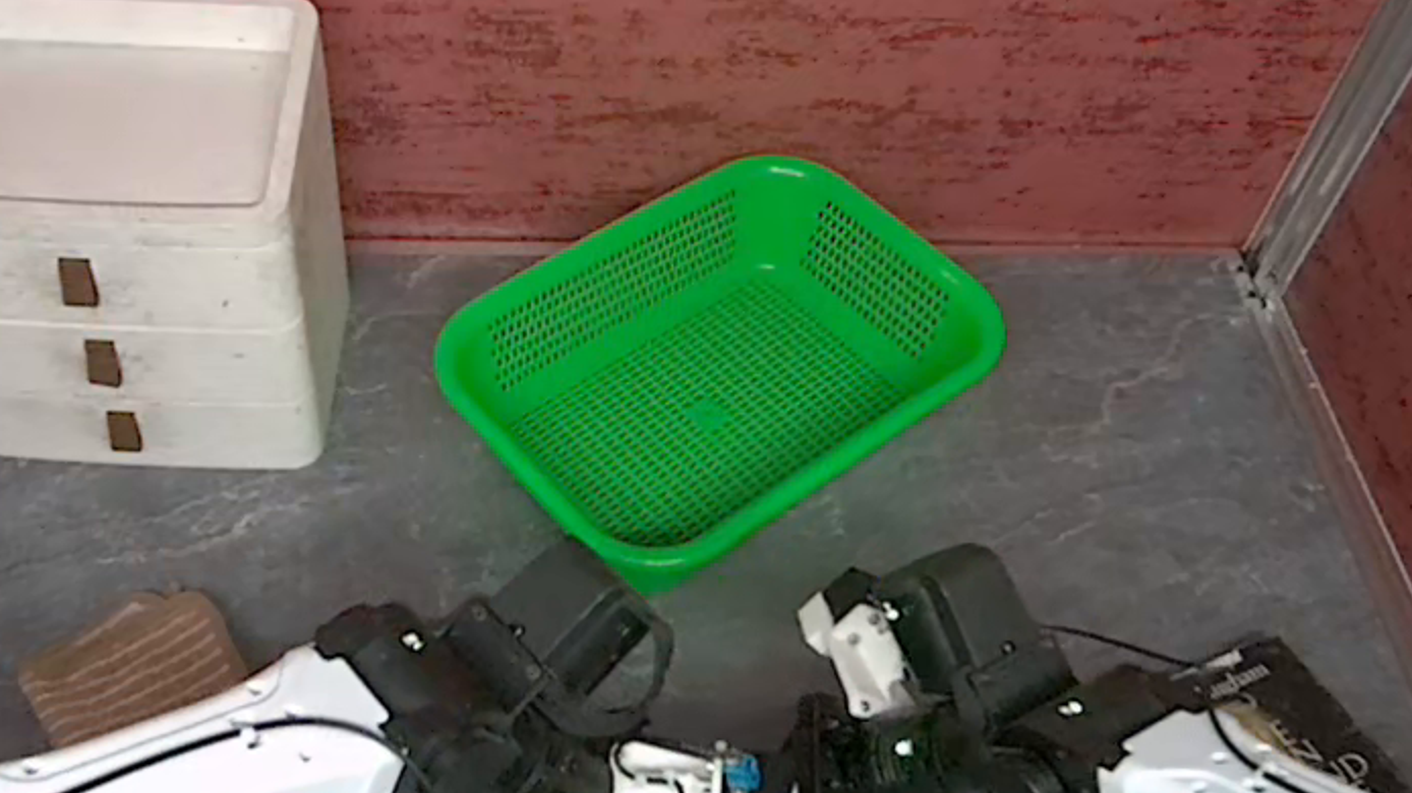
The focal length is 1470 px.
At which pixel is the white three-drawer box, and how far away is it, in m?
(112, 220), 0.903 m
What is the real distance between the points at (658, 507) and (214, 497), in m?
0.324
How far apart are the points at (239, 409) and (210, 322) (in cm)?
9.7
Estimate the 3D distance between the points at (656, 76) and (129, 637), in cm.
56.6
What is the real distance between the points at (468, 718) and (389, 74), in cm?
65.6
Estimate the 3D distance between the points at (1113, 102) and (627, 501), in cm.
50.4
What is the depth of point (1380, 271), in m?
1.141
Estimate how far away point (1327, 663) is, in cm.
99.8
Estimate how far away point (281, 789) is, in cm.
53.7
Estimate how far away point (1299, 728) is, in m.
0.945
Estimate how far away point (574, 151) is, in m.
1.189
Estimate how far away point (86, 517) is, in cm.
106.1
